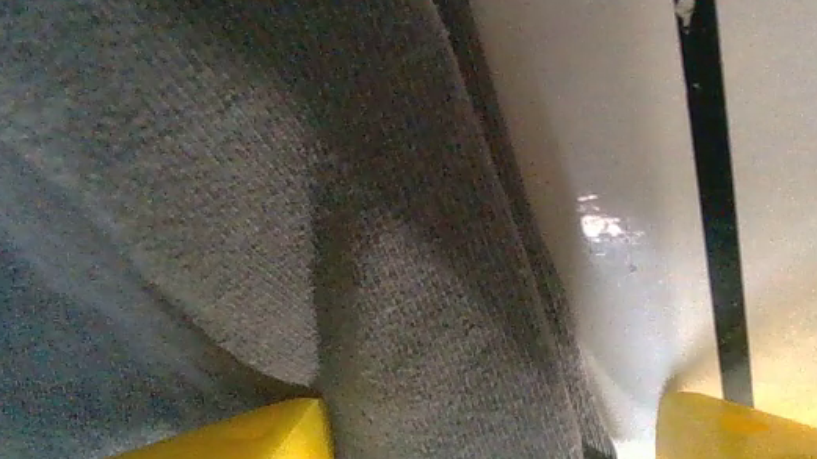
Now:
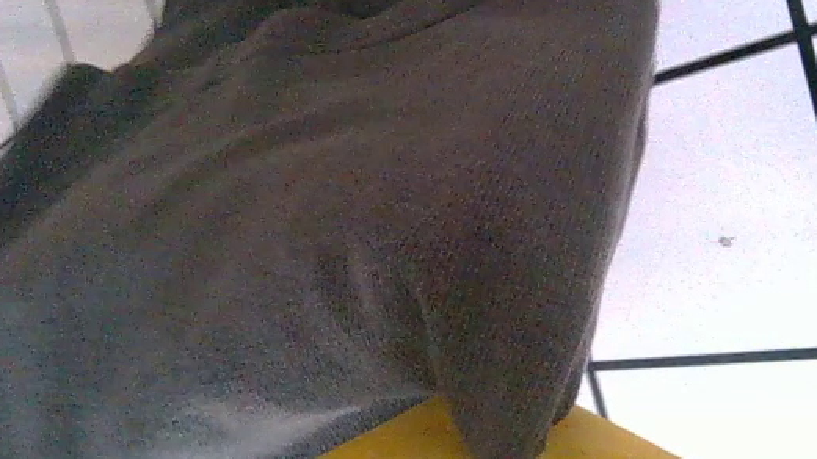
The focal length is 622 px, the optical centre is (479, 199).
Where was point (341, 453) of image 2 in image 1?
on the gripper
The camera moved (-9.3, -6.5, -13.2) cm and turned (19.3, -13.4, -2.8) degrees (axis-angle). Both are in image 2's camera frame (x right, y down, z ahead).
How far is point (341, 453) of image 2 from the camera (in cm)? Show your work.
Same point in image 1: it moves with the camera, so can't triangulate
Depth by eye ≈ 7.1 cm
